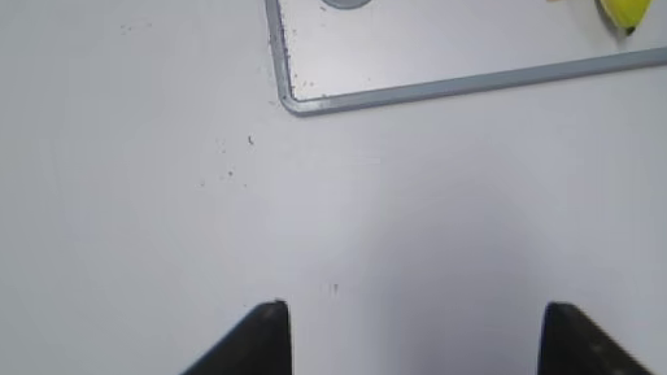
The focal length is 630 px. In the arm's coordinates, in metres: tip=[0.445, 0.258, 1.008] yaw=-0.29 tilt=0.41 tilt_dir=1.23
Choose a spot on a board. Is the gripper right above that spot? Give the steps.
Board: at (413, 47)
Going straight down, the gripper lands at: (400, 262)
Error right in the image ≈ 0.007 m
Error up in the image ≈ 0.122 m
Image right, in the arm's axes = (cos(yaw), sin(yaw)) = (cos(-0.29), sin(-0.29)) = (0.958, -0.286)
Image up, in the arm's axes = (-sin(yaw), cos(yaw)) = (0.286, 0.958)
Move = error right × image right + error up × image up = 0.007 × (0.958, -0.286) + 0.122 × (0.286, 0.958) = (0.042, 0.115) m
Target = tip + move = (0.445, 0.258) + (0.042, 0.115) = (0.487, 0.373) m
Distance to move = √(0.042² + 0.115²) = 0.122 m
Lined up (within 0.02 m)? 0.122 ≥ 0.02, so no
